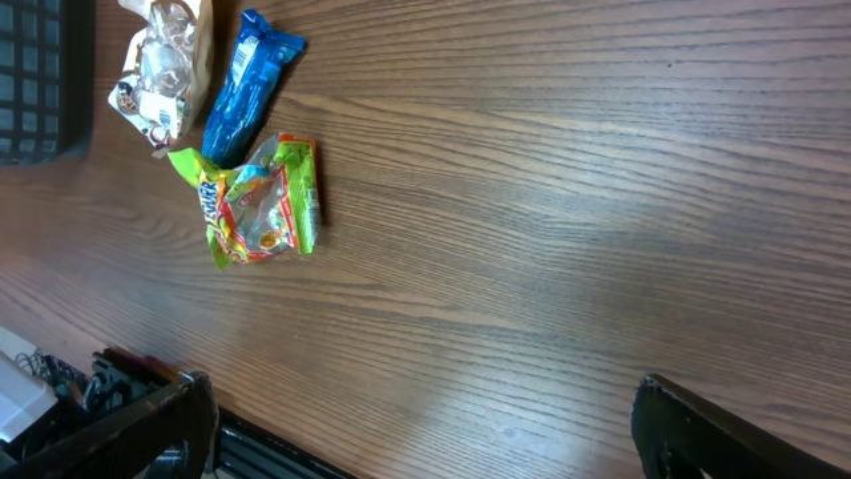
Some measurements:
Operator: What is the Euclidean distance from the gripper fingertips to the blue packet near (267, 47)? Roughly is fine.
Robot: 39 cm
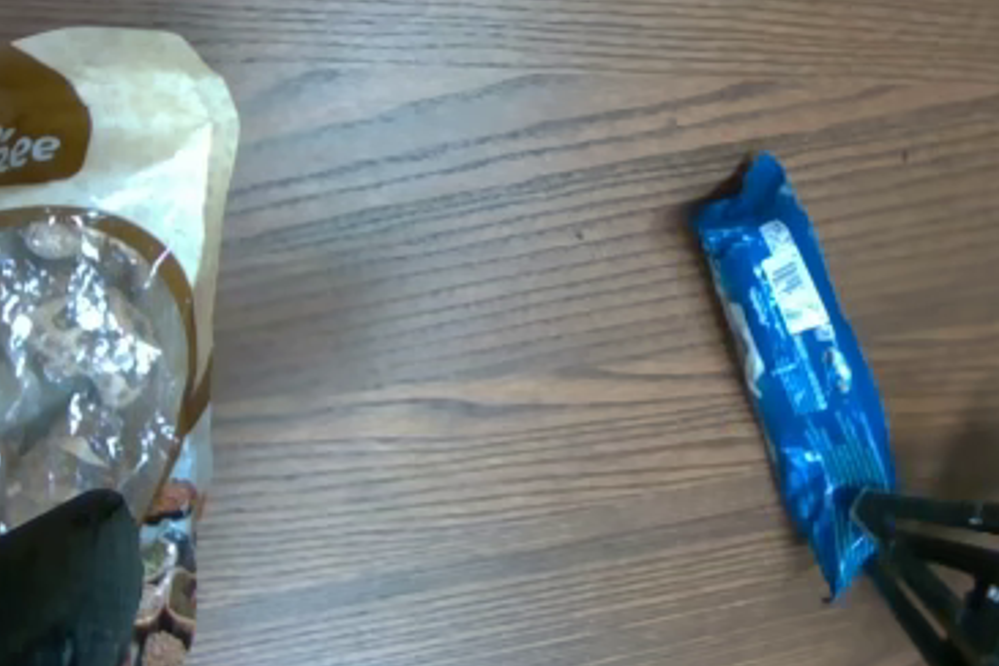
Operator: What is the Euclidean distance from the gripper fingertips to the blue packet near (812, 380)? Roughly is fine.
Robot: 29 cm
